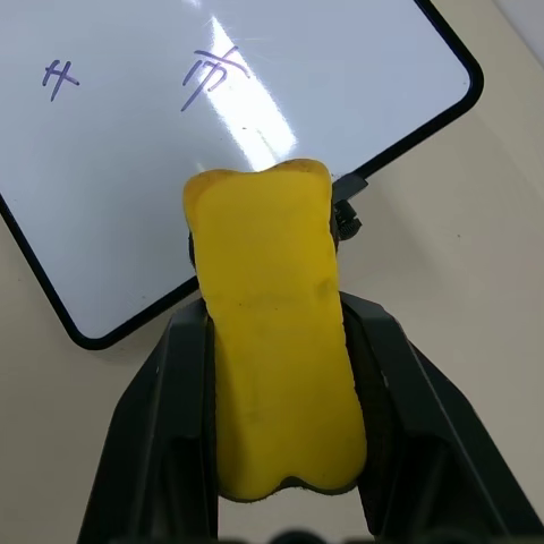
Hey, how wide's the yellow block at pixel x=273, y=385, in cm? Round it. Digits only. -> 2
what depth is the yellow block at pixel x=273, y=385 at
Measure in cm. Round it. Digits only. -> 7
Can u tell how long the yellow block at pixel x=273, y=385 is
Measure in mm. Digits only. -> 58
